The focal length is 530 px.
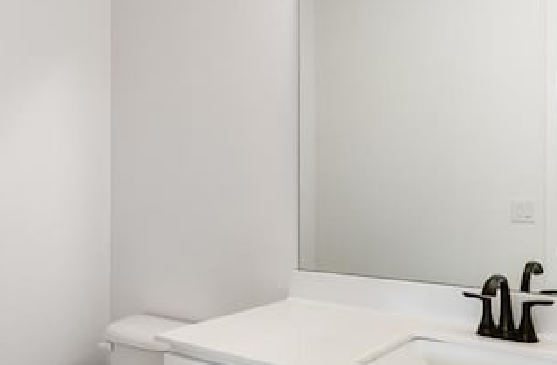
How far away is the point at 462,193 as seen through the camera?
143 centimetres

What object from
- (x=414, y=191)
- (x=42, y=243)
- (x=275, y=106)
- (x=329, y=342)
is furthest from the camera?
(x=42, y=243)

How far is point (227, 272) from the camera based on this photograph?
200 cm

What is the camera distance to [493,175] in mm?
1373

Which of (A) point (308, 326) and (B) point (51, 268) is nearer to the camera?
(A) point (308, 326)

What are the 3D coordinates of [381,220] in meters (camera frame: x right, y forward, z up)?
(0.33, 1.61, -0.12)

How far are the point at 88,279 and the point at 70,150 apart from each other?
1.86ft

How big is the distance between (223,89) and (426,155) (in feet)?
2.82

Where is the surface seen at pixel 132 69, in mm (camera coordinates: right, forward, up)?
(-616, 2424, 487)

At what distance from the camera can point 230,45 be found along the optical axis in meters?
2.02

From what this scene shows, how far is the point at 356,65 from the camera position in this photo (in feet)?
5.56

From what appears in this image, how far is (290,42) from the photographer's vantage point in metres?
1.83

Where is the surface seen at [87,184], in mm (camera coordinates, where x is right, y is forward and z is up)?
(-812, 2433, -13)

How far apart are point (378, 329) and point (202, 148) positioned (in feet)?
3.46

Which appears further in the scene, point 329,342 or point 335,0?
point 335,0

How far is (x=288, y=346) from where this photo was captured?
123 centimetres

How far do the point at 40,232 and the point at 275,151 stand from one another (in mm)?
1080

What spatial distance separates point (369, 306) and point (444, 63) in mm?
756

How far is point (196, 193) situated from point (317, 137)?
1.94 feet

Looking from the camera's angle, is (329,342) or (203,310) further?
(203,310)

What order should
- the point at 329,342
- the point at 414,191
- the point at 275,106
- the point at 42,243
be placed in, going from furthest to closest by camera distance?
the point at 42,243
the point at 275,106
the point at 414,191
the point at 329,342

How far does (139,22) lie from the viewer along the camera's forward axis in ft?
7.87

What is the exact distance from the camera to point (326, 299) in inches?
66.0
